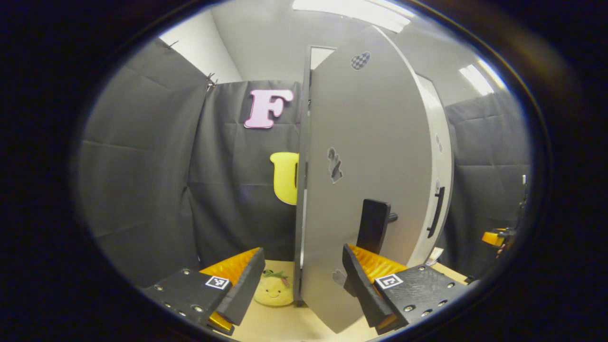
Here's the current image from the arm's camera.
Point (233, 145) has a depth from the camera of 92 cm.
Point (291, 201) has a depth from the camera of 92 cm.
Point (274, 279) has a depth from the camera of 52 cm.
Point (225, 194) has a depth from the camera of 88 cm.
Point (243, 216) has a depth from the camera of 90 cm.
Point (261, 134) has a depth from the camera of 95 cm.
